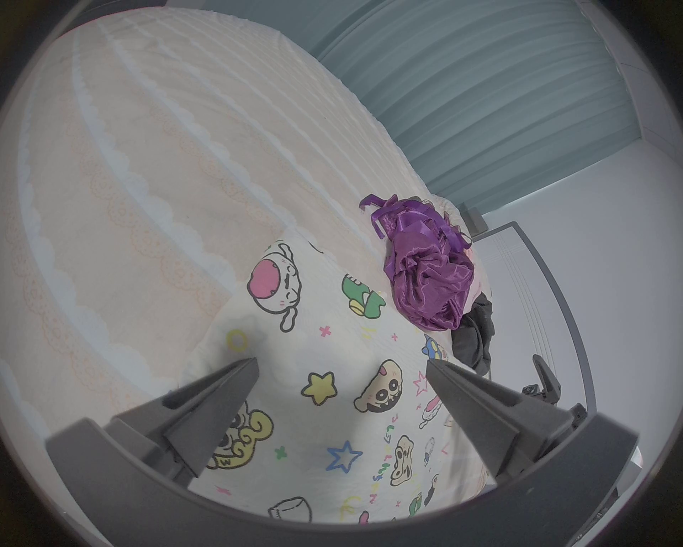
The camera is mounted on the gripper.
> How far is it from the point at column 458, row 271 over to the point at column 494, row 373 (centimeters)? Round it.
72 centimeters.
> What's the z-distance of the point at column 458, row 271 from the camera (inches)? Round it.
10 inches.
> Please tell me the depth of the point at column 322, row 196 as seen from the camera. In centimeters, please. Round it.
21 centimeters.
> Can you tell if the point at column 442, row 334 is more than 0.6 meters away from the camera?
No.
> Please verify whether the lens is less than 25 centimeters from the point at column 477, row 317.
No.
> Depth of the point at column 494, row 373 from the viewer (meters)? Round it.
0.58 meters.
